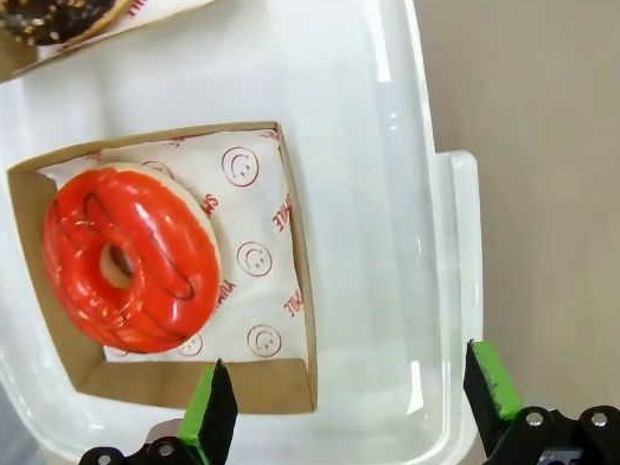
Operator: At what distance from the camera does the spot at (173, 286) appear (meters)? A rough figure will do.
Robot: Its depth is about 0.18 meters.
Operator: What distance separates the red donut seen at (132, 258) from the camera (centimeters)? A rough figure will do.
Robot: About 18 centimeters.
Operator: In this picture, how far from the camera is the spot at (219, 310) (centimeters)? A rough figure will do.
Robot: Roughly 21 centimeters from the viewpoint.
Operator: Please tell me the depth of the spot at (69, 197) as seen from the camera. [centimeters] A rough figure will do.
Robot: Somewhere near 17 centimeters.
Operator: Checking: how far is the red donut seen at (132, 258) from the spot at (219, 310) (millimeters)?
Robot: It's about 56 millimeters.
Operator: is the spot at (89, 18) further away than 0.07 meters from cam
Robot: yes
